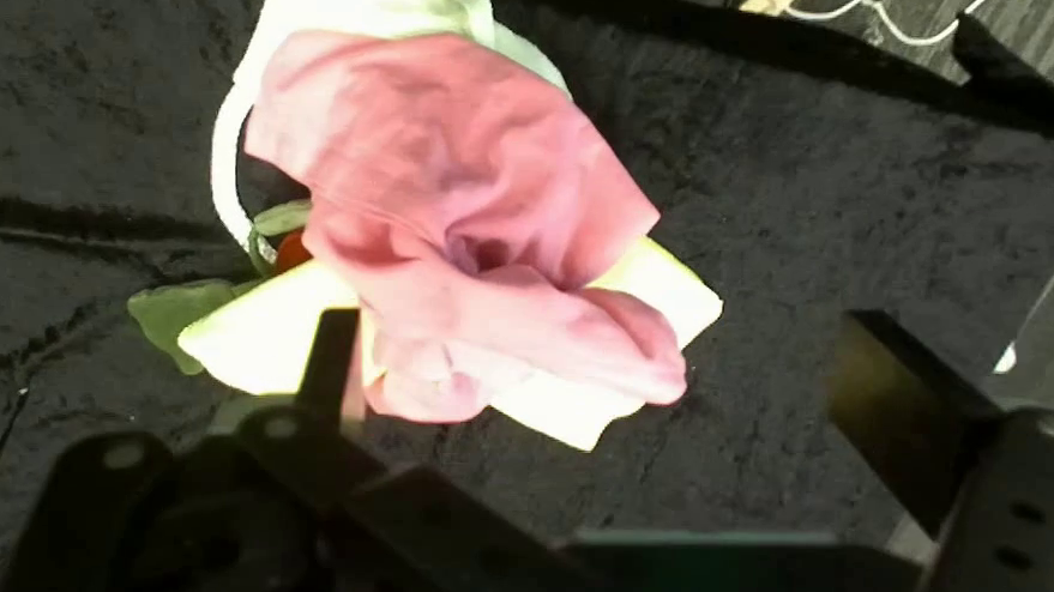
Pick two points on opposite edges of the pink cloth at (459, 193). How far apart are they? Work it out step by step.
True size ≈ 19.4 cm
Endpoints: (446, 35), (478, 411)
Size in the image = sqrt((478 - 446)^2 + (411 - 35)^2) = 377 px
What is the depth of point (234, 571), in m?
0.114
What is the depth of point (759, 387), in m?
0.605
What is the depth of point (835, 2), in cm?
135.8
